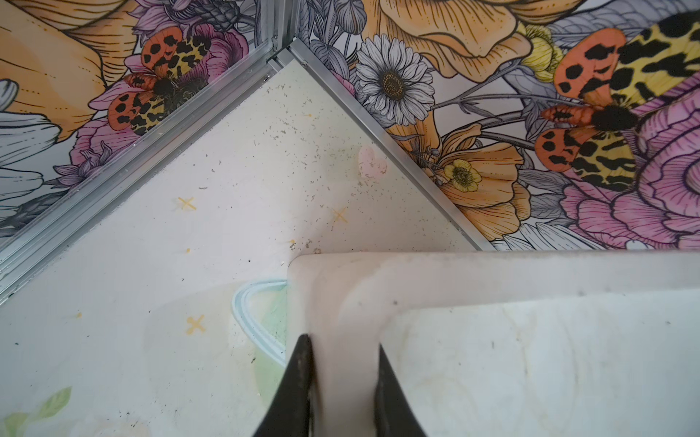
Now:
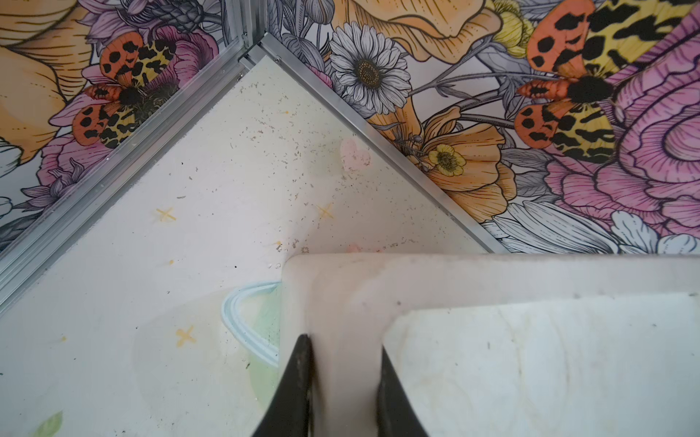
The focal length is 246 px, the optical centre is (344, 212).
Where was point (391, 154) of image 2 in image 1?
[406, 165]
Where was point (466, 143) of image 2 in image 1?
[484, 160]
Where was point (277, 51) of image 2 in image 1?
[304, 55]
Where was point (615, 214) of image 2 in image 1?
[629, 243]
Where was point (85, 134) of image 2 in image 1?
[118, 119]
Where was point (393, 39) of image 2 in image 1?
[421, 54]
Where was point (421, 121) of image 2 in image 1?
[440, 135]
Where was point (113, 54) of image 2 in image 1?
[155, 46]
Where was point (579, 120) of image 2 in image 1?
[600, 147]
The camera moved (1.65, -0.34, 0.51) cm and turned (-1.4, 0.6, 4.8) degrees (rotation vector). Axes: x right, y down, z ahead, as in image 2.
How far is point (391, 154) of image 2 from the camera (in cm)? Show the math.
Same point in image 1: (406, 165)
Lens distortion: small
Corrected for the turn = (406, 165) rotated by (1.4, -0.6, -4.8) degrees = (399, 154)
Disparity in x = 399 - 391 = 8 px, too small to triangulate
Depth by eye ≈ 38.9 cm
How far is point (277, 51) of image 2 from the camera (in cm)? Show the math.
Same point in image 1: (304, 55)
Lens distortion: small, but non-square pixels can throw off triangulation
Depth by eye ≈ 37.3 cm
